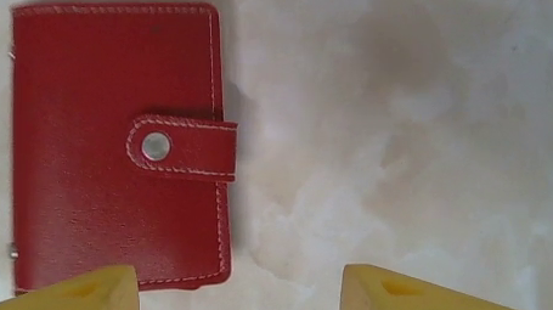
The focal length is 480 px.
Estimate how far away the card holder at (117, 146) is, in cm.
17.2
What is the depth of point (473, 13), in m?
0.198
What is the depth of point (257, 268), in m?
0.189
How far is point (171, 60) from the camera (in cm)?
17.5
